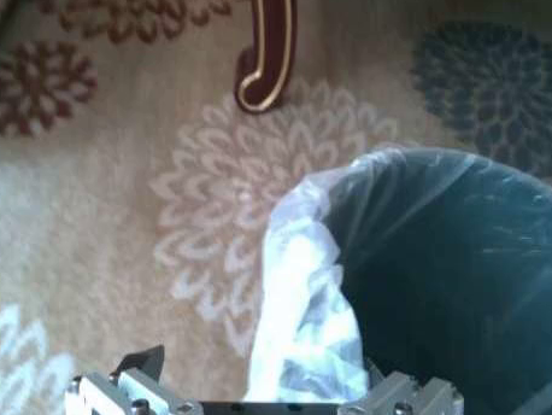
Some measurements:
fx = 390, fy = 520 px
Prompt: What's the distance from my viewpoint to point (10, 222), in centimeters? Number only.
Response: 52.9

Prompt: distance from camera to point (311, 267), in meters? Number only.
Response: 0.198

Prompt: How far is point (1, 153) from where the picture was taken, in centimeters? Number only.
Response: 59.0

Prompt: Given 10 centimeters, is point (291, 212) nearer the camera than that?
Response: Nope

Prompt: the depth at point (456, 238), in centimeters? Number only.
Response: 31.0

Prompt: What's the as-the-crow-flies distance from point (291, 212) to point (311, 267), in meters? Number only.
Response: 0.040

